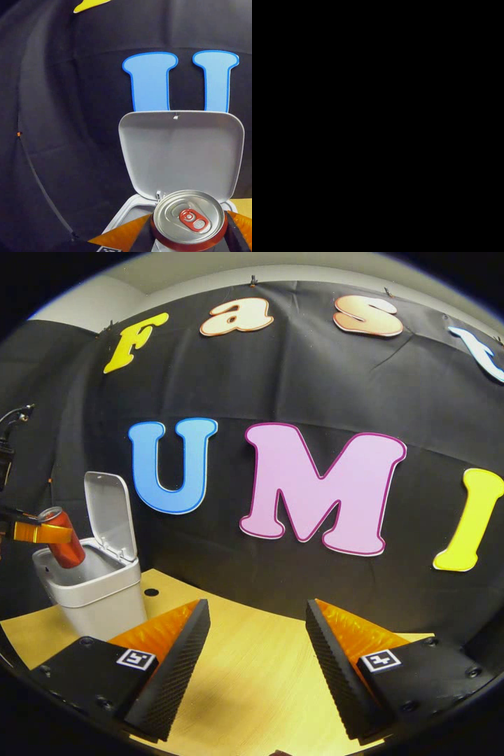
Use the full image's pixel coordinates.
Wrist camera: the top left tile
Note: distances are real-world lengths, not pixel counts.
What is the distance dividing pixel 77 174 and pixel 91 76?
1.470 ft

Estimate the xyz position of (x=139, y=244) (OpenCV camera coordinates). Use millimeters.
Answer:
(-1, 93, 84)

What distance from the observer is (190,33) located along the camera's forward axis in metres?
0.348

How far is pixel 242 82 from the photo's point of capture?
1.079 feet

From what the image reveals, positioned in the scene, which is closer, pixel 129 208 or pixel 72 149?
pixel 129 208

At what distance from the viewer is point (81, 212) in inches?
25.91

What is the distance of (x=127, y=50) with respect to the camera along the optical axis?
0.434m

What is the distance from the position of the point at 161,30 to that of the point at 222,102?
0.977 feet

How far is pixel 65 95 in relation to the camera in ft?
1.887

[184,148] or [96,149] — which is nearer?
[184,148]

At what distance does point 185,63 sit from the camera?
380 millimetres

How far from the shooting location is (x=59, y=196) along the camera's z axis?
625 millimetres

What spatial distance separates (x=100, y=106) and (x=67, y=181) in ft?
1.317

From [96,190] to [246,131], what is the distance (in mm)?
674

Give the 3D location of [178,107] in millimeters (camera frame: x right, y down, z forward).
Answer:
(143, -60, 424)

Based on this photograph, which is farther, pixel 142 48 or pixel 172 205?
pixel 142 48

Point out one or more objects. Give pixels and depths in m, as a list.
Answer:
- grey garbage bin (129, 210): 0.274 m
- red pop can (189, 217): 0.095 m

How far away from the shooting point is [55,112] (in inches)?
23.73
